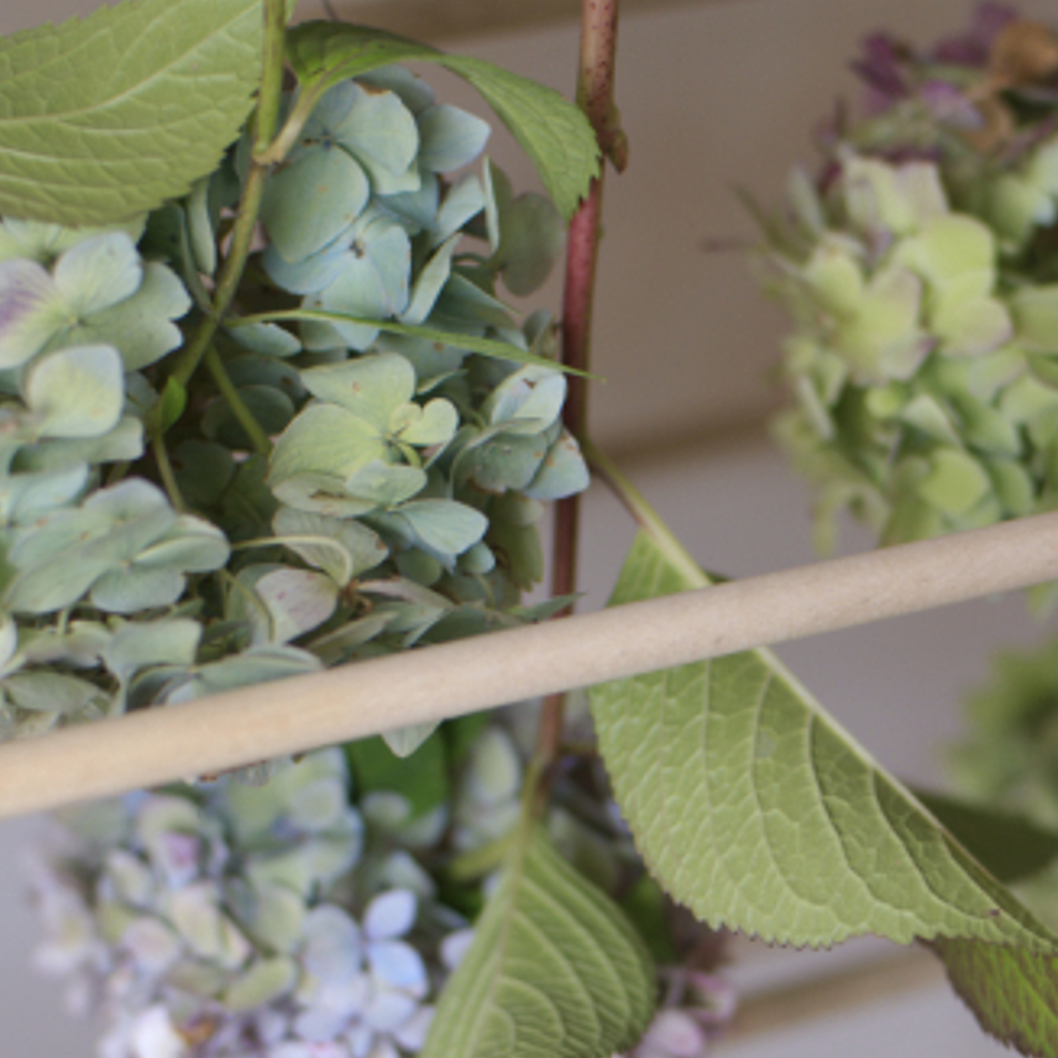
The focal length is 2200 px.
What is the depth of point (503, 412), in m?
0.432
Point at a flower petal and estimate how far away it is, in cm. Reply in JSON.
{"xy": [8, 315], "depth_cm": 39.3}
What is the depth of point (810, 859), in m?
0.454
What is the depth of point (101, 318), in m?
0.401
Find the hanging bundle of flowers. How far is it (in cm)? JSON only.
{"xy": [357, 959], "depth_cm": 53.8}
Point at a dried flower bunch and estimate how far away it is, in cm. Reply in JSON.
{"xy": [208, 477], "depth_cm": 43.2}
